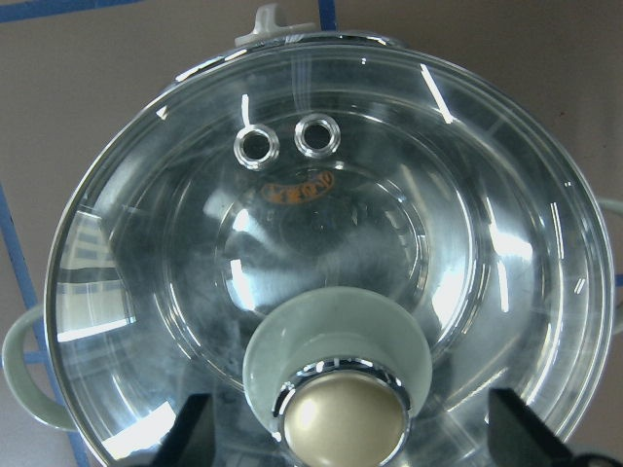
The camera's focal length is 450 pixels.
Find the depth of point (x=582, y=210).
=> Somewhere near 181 mm.
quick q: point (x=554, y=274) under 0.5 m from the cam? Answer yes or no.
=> yes
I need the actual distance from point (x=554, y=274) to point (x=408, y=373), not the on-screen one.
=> Close to 92 mm.
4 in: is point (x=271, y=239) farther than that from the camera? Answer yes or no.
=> yes
